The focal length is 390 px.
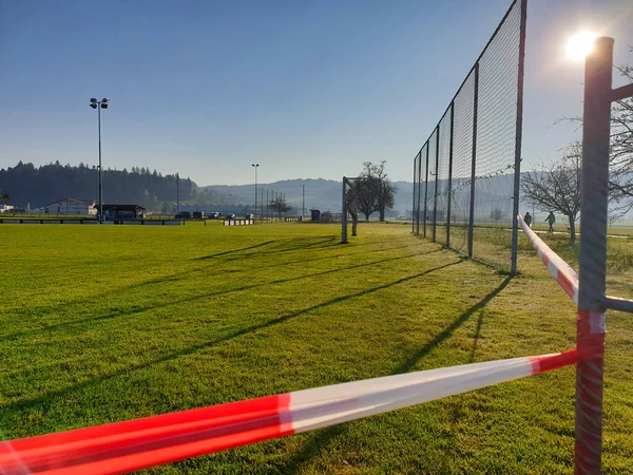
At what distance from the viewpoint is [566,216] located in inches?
766

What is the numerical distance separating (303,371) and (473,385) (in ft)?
7.41

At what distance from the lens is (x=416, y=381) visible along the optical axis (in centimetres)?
136

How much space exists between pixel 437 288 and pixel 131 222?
47.2 metres

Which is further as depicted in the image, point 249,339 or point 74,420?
point 249,339

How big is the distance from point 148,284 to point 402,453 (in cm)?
656

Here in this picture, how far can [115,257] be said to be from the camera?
12.1 meters

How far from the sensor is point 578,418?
140cm

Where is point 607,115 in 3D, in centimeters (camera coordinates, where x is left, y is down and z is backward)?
(-97, -41, -130)

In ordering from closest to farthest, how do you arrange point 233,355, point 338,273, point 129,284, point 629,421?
point 629,421
point 233,355
point 129,284
point 338,273

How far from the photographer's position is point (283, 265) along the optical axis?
10.7m

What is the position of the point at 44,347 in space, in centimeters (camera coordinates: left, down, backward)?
(284, 115, -410)

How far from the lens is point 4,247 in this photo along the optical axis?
14.4m

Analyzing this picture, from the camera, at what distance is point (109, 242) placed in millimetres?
17766

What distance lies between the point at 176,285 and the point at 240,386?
491 cm

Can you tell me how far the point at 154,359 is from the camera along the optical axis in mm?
3791

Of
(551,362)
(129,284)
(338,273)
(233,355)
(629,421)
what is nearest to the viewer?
(551,362)

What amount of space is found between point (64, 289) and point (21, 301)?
3.02 ft

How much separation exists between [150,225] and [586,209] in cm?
4600

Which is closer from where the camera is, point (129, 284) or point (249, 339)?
point (249, 339)

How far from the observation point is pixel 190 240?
65.7 feet

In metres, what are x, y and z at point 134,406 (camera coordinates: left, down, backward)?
(1.33, 1.24, -2.87)

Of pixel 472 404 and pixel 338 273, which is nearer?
pixel 472 404
